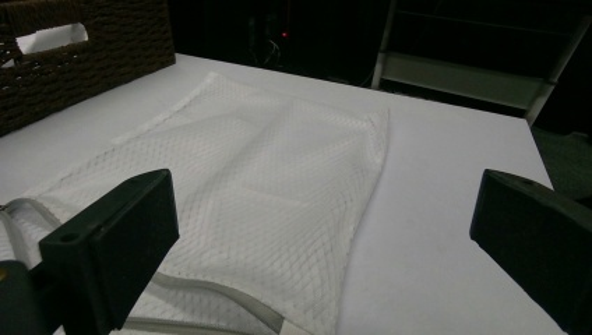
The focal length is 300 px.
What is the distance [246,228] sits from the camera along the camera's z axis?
0.234 metres

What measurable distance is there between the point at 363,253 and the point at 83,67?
411 mm

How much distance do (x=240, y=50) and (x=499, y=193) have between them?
1760 millimetres

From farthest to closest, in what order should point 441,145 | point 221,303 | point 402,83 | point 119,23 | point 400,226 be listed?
point 402,83 > point 119,23 > point 441,145 > point 400,226 > point 221,303

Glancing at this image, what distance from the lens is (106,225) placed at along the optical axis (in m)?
0.063

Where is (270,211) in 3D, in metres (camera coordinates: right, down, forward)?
(-0.021, 0.036, 0.249)

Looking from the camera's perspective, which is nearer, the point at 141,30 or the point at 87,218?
the point at 87,218

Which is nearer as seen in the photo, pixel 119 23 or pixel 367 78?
pixel 119 23

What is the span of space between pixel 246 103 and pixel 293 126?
93mm

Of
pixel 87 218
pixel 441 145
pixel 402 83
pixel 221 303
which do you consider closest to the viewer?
pixel 87 218

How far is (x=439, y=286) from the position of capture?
0.665ft

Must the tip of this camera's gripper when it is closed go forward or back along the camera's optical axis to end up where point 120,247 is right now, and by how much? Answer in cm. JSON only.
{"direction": "back", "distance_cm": 4.6}

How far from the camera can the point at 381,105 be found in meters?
0.418

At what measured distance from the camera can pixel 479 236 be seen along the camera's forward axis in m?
0.086

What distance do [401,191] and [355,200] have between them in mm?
47

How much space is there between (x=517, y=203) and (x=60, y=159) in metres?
0.369

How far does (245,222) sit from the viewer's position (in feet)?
0.781

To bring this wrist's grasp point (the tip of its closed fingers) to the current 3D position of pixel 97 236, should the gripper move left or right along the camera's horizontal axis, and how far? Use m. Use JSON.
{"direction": "left", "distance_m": 0.048}

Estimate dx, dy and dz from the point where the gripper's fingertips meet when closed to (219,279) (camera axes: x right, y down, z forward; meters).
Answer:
(-0.056, 0.063, 0.075)

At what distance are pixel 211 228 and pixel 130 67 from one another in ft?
1.133

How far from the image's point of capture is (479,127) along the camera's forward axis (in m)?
0.378

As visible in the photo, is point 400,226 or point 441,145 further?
point 441,145

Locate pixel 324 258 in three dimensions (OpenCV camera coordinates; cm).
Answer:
(2.0, 6.4, 21.0)

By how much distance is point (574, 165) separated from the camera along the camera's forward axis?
1457mm

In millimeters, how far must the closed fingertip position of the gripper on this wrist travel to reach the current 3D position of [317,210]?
142

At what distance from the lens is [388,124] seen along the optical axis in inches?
14.54

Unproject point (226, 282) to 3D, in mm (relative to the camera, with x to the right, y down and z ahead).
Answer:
(-42, 72, 188)
